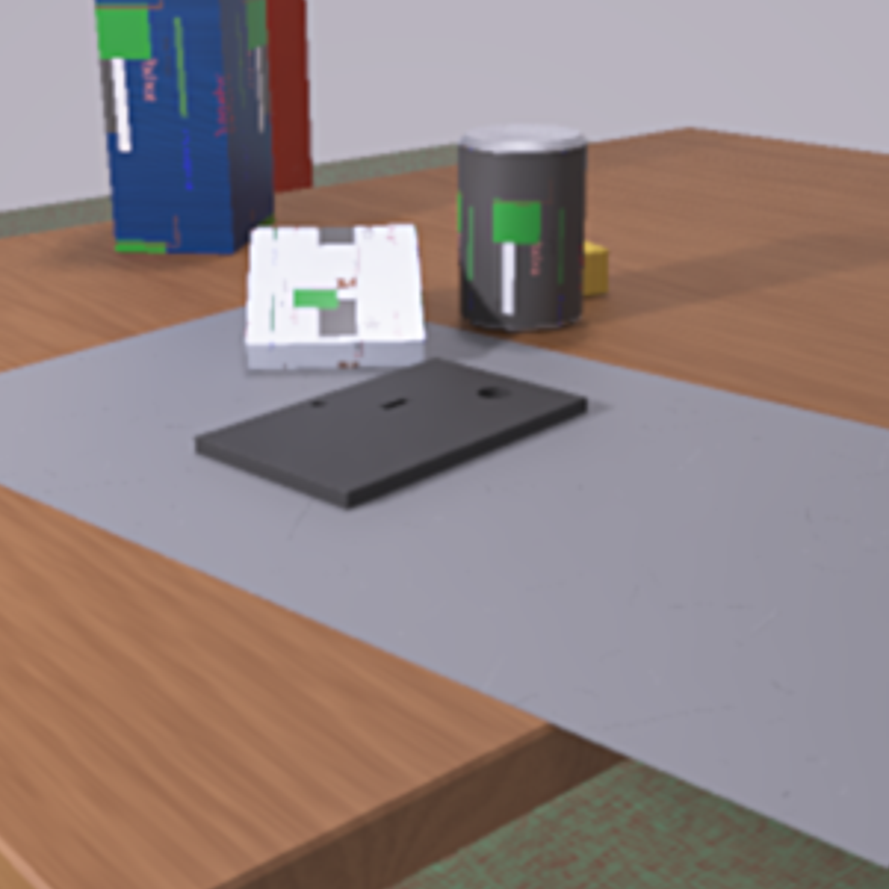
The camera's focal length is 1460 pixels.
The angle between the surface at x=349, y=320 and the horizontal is 24°.
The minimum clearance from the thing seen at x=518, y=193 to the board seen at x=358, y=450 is 0.080 metres.
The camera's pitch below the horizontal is 21°.
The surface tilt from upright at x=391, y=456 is 89°.
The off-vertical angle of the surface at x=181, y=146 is 0°.
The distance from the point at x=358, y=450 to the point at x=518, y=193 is 0.234 metres.
